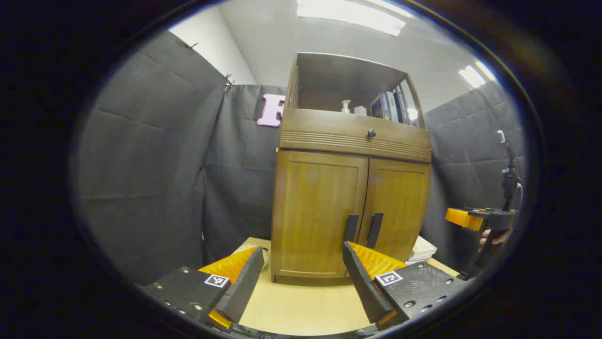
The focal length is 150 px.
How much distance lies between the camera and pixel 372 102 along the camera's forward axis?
0.739m

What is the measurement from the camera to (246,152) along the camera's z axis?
98.5 cm

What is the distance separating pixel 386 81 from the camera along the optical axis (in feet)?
2.003

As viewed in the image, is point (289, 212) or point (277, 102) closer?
point (289, 212)

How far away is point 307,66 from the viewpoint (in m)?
0.626

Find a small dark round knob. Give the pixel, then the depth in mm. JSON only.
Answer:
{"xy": [371, 133], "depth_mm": 440}

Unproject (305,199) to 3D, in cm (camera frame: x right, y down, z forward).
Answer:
(1.5, 9.9, 46.3)

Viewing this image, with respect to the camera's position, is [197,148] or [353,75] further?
[197,148]

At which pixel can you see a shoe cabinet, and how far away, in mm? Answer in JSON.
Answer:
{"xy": [351, 155], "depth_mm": 464}

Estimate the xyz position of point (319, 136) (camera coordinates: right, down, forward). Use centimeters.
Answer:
(6.0, -13.0, 46.7)

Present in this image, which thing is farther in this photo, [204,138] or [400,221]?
[204,138]

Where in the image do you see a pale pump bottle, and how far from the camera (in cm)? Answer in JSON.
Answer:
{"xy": [345, 106], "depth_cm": 68.6}

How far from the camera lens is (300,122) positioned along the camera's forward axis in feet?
1.556

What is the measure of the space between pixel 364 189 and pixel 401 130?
293 mm

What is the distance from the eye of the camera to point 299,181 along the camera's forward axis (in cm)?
46.3

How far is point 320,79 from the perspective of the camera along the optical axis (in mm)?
733

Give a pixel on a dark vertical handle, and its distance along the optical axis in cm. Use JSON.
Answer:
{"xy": [351, 227], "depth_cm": 42.2}

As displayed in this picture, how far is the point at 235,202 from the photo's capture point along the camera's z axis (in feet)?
3.107

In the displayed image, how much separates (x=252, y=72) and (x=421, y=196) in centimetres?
255.4

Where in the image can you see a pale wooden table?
(301, 306)

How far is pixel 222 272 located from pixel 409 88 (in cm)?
94.7

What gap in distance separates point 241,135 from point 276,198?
29.18 inches
